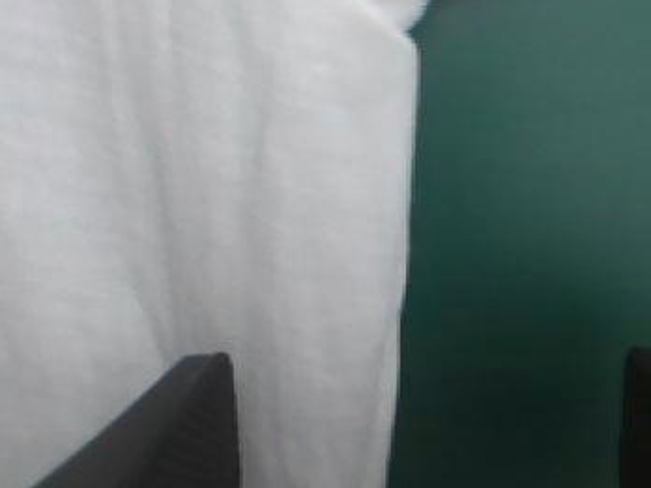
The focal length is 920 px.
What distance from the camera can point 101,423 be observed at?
143 mm

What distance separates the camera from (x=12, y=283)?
0.14 m

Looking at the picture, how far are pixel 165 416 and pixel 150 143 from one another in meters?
0.05

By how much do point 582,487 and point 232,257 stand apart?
0.208 ft

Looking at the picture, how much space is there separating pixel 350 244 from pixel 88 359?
0.138 ft

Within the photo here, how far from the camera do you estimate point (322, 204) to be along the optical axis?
0.13 m

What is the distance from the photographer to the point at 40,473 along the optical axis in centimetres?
14.5

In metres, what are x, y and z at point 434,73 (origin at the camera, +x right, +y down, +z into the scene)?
(0.016, -0.025, 0.134)

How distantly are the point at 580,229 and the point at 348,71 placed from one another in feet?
0.14

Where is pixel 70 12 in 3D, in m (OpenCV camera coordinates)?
(-0.036, -0.033, 0.135)

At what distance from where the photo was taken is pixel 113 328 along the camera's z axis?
14.1 cm

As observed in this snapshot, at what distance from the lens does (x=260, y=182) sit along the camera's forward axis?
134 mm

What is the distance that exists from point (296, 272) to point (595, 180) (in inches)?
1.83

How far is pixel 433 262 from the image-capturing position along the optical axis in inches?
5.45

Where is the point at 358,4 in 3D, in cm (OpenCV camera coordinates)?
(0.5, -3.4, 12.9)

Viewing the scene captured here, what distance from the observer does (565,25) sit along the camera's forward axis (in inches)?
5.18

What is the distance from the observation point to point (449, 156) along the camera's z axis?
5.35 inches

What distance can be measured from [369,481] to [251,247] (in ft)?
0.13
